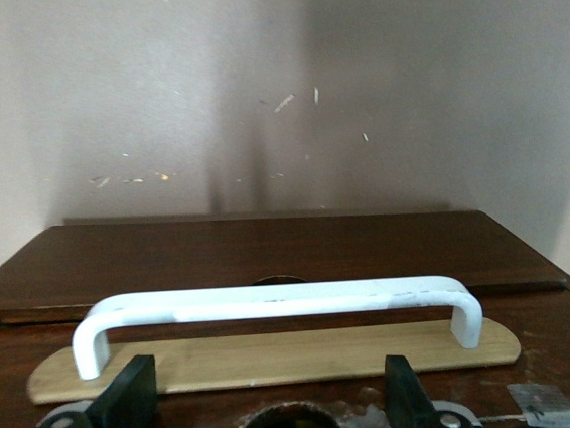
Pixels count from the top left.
Is pixel 186,52 or is pixel 427,411 the farther one from the camera?
1: pixel 186,52 2: pixel 427,411
Answer:
1
Tell me the distance from the viewpoint to pixel 98,237.
1: 27.1 cm 2: 12.5 cm 3: 5.8 cm
Answer:
1
which of pixel 475,371 and pixel 121,418 does the camera see from farther away
1: pixel 121,418 2: pixel 475,371
Answer:
2
Estimate the distance between the camera and pixel 59,29.
1: 53.8 cm 2: 24.5 cm 3: 118.1 cm
Answer:
2
How far does the camera sit from pixel 506,256?
1: 23.9 cm 2: 11.4 cm
Answer:
1
Estimate the distance that separates pixel 506,256 and pixel 59,29.
1: 55.8 cm 2: 17.4 cm 3: 31.2 cm
Answer:
3
Taking depth into account, what's the distance between pixel 475,371 and pixel 98,237?
1: 11.0 cm 2: 5.0 cm 3: 24.2 cm 4: 2.3 cm
Answer:
3
